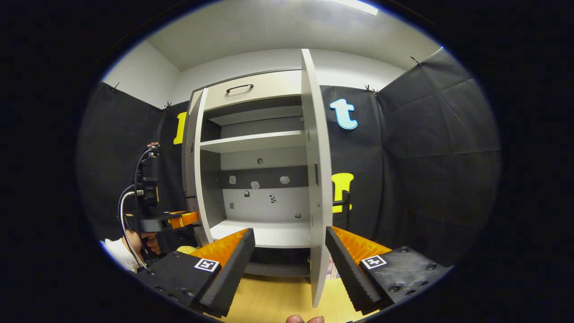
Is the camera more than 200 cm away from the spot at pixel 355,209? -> no
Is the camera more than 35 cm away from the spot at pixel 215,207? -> yes
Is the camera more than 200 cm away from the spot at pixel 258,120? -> no
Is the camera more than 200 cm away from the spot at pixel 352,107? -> no
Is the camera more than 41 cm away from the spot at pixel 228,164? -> yes
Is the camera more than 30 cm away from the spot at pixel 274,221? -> yes
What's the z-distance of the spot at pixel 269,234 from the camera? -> 57.9 cm
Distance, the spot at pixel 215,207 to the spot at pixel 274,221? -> 34.0 cm
